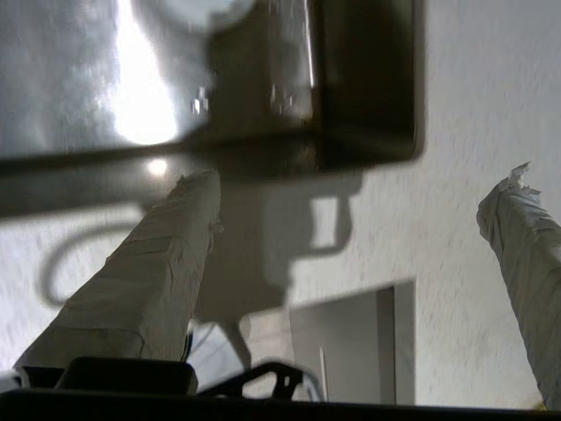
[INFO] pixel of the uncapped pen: Not in the image.
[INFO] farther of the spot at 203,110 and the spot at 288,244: The spot at 203,110.
